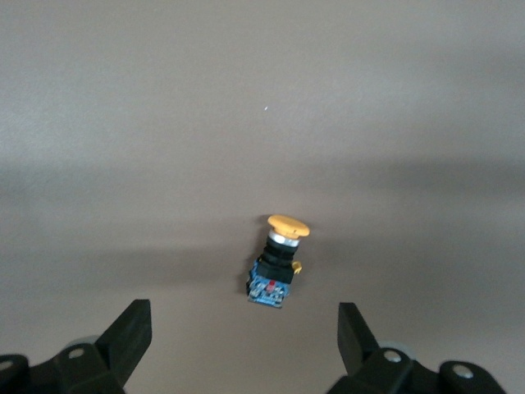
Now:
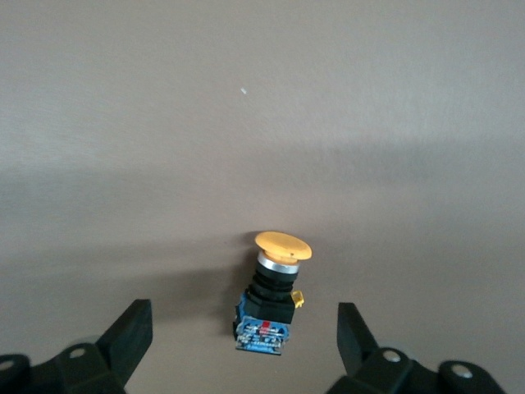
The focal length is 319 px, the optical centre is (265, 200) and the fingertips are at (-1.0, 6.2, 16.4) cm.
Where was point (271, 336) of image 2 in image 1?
[275, 292]
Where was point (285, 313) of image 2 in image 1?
[286, 276]
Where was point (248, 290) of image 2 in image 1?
[260, 258]
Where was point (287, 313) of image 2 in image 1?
[288, 276]
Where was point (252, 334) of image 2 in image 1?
[261, 290]
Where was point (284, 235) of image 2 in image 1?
[289, 218]
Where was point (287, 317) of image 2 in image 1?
[288, 279]
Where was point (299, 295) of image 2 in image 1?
[298, 265]
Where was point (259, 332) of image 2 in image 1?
[266, 289]
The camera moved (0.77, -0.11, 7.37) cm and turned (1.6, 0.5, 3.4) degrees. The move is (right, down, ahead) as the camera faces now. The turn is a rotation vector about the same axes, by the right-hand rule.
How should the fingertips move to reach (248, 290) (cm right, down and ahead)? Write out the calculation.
In image 1: (260, 258)
Lens distortion: small, but the point shifts too little to triangulate reliably
Depth by eye ≈ 22.3 cm
Right of the camera = (x - centre x) * depth / focal length = (248 - 265) * 22.3 / 319 = -1.2 cm
Down from the camera = (y - centre y) * depth / focal length = (290 - 200) * 22.3 / 319 = 6.3 cm
Offset = (right, down, depth) - fingertips = (-1.2, 6.3, 22.3) - (-1.0, 6.2, 16.4) = (-0.2, 0.1, 5.9) cm
Between the fingers? no
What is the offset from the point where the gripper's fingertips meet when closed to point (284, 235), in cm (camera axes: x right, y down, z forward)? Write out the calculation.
In image 1: (289, 218)
Lens distortion: small
Without the rotation = (289, 218) rotated by (-1.6, -0.5, -3.4) degrees = (288, 226)
Disparity in y = 226 - 235 = -9 px, too small to triangulate
Depth by eye ≈ 22.2 cm
Right of the camera = (x - centre x) * depth / focal length = (284 - 265) * 22.2 / 319 = 1.3 cm
Down from the camera = (y - centre y) * depth / focal length = (235 - 200) * 22.2 / 319 = 2.4 cm
Offset = (right, down, depth) - fingertips = (1.3, 2.4, 22.2) - (-1.0, 6.2, 16.4) = (2.3, -3.8, 5.8) cm
Between the fingers? no
